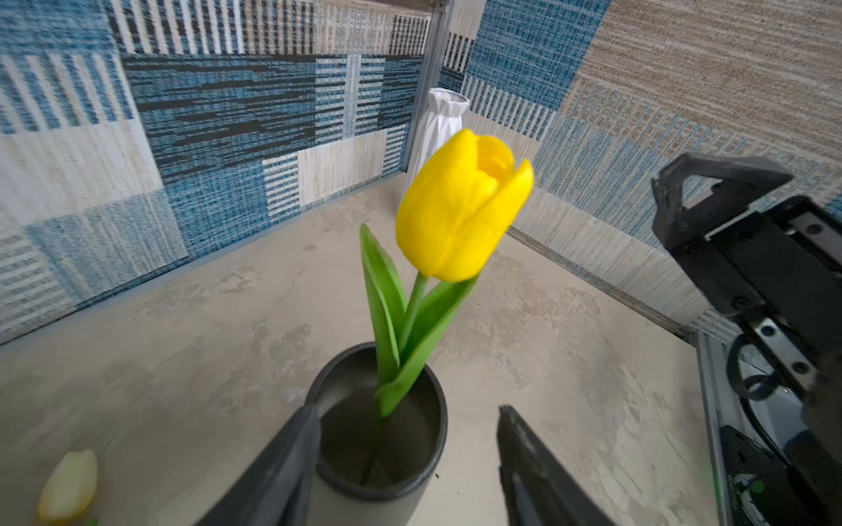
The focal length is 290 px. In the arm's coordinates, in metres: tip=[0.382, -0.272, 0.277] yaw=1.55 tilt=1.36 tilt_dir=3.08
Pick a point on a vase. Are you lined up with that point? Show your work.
Vase: at (349, 502)
Where the gripper would land if lowered straight down: (379, 480)
Error right in the image ≈ -0.012 m
Error up in the image ≈ -0.007 m
Image right, in the arm's axes = (cos(yaw), sin(yaw)) = (cos(1.55), sin(1.55)) = (0.021, 1.000)
Image up, in the arm's axes = (-sin(yaw), cos(yaw)) = (-1.000, 0.021)
Move = error right × image right + error up × image up = -0.012 × (0.021, 1.000) + (-0.007) × (-1.000, 0.021) = (0.007, -0.012) m
New position = tip + move = (0.382, -0.272) + (0.007, -0.012) = (0.389, -0.284) m
Length of the move = √(0.007² + (-0.012)²) = 0.014 m
Lined up (within 0.02 m)? 0.014 < 0.02, so yes
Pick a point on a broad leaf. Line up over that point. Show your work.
Broad leaf: at (384, 289)
Where the gripper would land if lowered straight down: (379, 480)
Error right in the image ≈ -0.008 m
Error up in the image ≈ 0.054 m
Image right, in the arm's axes = (cos(yaw), sin(yaw)) = (cos(1.55), sin(1.55)) = (0.021, 1.000)
Image up, in the arm's axes = (-sin(yaw), cos(yaw)) = (-1.000, 0.021)
Move = error right × image right + error up × image up = -0.008 × (0.021, 1.000) + 0.054 × (-1.000, 0.021) = (-0.054, -0.007) m
New position = tip + move = (0.382, -0.272) + (-0.054, -0.007) = (0.328, -0.279) m
Length of the move = √((-0.054)² + (-0.007)²) = 0.054 m
Lined up to begin with (within 0.02 m)? 0.054 ≥ 0.02, so no
